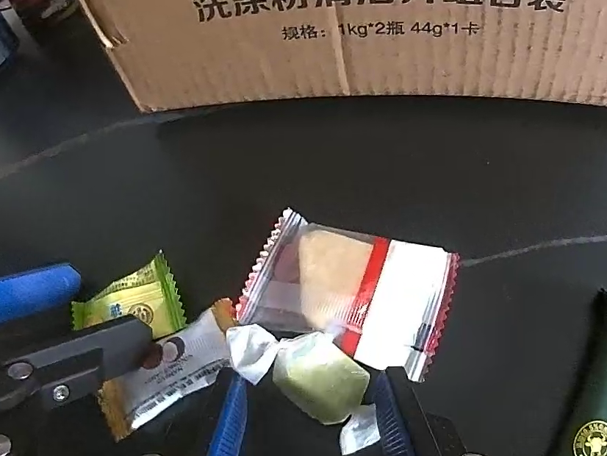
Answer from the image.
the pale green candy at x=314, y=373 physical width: 0.028 m
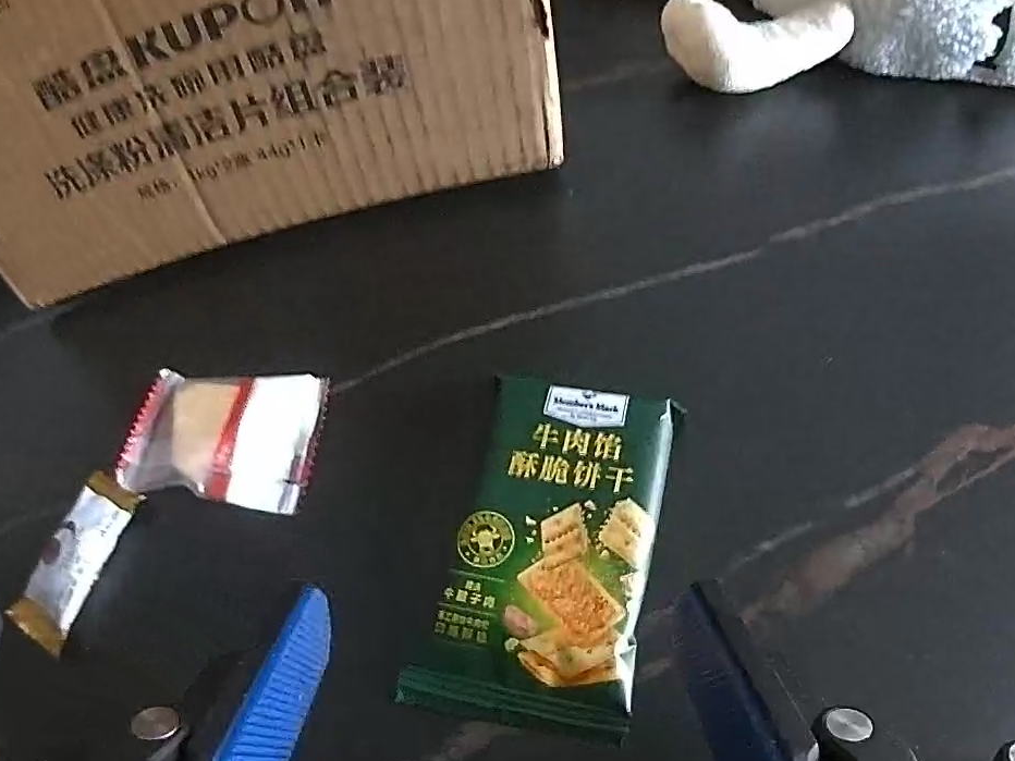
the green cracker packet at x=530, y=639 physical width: 0.046 m
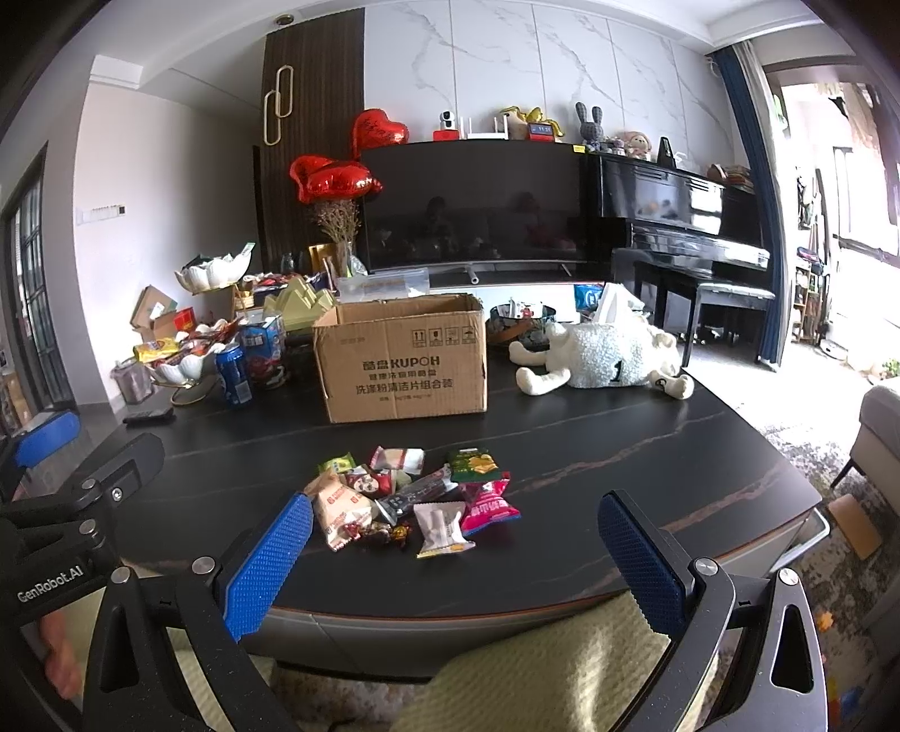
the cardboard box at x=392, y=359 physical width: 0.230 m
